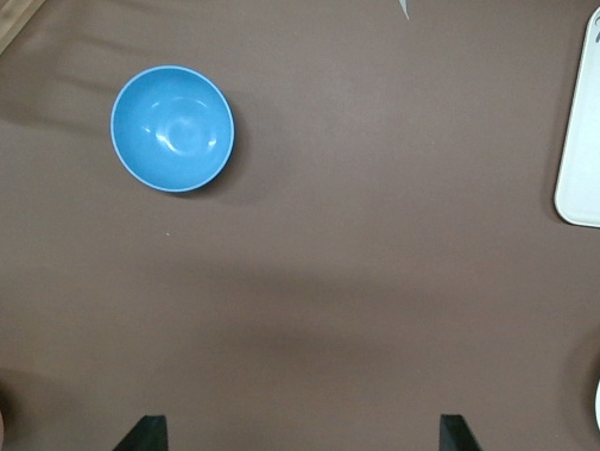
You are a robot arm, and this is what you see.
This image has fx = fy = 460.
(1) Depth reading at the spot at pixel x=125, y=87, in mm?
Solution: 516
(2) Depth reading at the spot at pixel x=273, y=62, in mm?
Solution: 557
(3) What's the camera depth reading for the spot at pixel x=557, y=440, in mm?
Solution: 586
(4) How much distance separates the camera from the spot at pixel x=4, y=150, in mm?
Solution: 586
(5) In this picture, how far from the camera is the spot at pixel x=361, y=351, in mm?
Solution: 587
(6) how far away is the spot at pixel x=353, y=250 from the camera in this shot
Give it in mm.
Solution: 575
